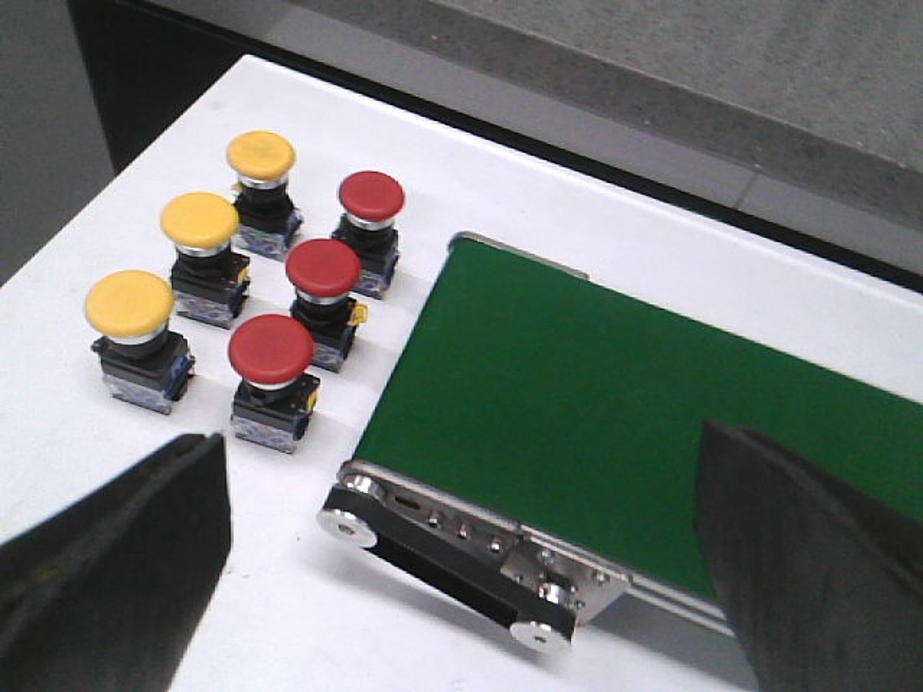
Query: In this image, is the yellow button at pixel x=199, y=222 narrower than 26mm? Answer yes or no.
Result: no
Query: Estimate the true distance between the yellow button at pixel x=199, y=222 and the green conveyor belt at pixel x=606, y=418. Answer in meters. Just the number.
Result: 0.227
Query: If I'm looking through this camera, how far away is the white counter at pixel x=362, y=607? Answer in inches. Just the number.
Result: 13.2
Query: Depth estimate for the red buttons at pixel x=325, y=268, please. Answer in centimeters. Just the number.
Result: 35.9
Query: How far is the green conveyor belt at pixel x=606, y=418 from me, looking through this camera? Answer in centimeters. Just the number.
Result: 34.1
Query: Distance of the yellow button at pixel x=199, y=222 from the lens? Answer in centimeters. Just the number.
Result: 36.3
